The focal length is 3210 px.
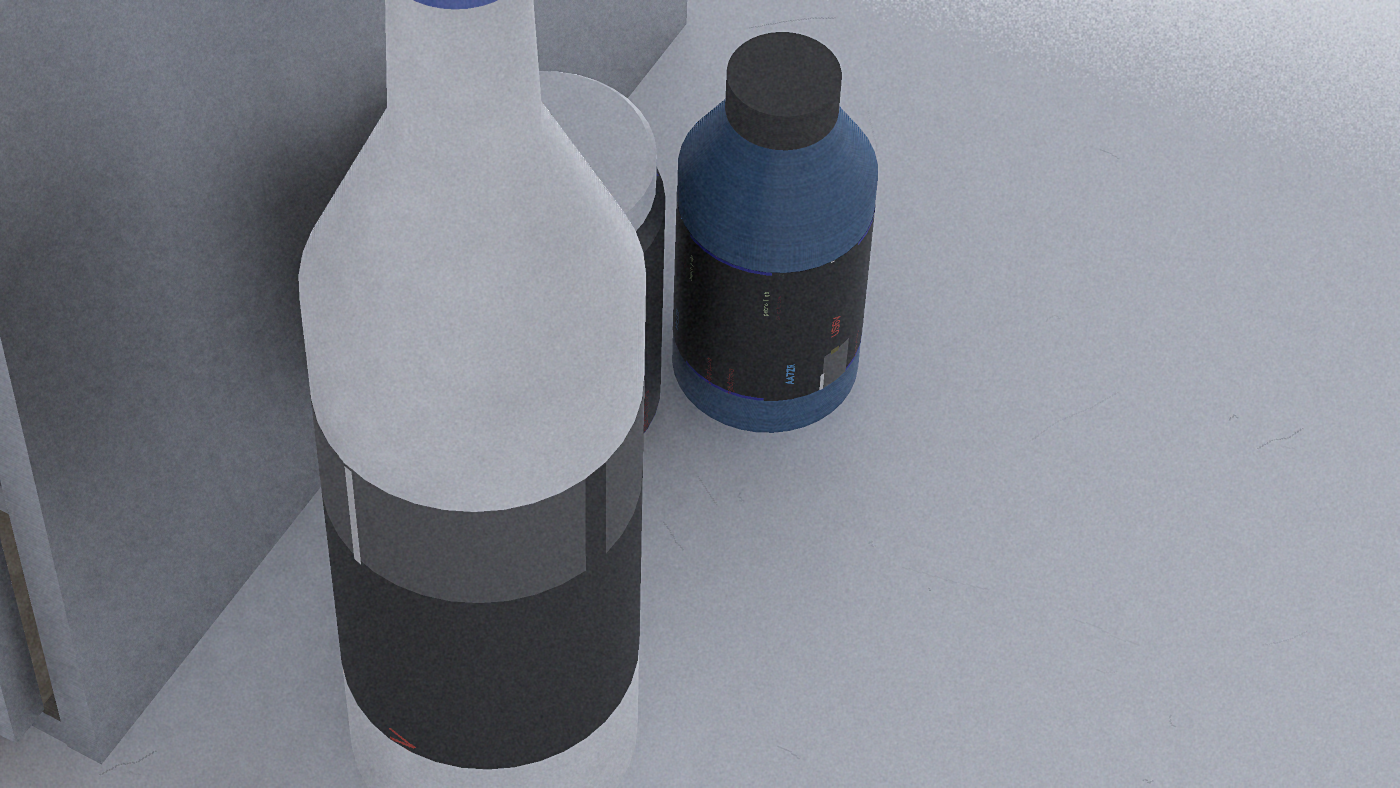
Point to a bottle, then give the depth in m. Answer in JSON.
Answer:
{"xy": [773, 241], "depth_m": 0.845}

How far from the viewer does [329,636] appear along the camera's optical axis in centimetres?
86.5

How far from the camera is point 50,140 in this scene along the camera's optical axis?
681mm

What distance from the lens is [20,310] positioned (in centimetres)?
70.0

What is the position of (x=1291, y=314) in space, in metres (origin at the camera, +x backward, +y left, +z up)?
(-0.942, -0.174, 0.023)

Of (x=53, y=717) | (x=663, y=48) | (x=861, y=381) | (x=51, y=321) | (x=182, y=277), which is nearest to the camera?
(x=51, y=321)

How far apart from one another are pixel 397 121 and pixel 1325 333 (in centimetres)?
37.9

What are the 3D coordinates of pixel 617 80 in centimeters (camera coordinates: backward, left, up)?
(-97.4, 2.5, 9.5)

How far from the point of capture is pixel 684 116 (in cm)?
98.4

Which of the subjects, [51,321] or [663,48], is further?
[663,48]

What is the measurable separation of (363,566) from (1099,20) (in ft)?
1.23

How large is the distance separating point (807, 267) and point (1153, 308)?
0.449ft

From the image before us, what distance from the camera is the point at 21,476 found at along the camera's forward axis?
2.431 ft

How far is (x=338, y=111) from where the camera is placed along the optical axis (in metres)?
0.80

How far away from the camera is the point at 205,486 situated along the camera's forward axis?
32.51 inches

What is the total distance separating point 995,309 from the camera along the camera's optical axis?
37.03 inches

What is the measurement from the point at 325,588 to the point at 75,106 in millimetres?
224

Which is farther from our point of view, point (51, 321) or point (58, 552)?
point (58, 552)
